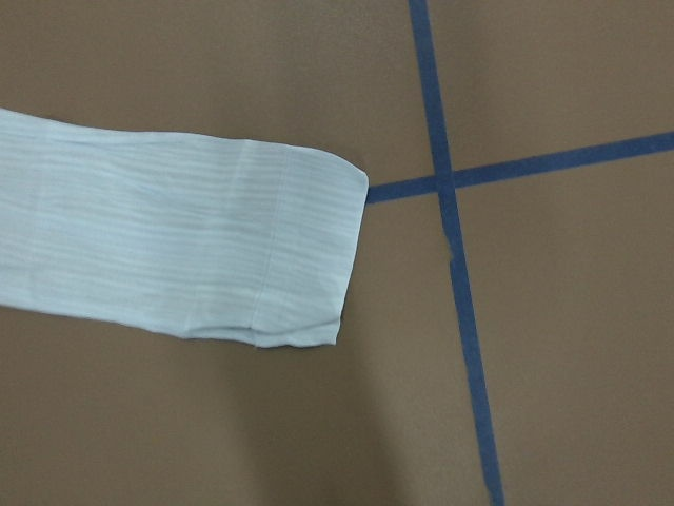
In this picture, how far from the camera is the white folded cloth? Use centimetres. roughly 29.9 cm
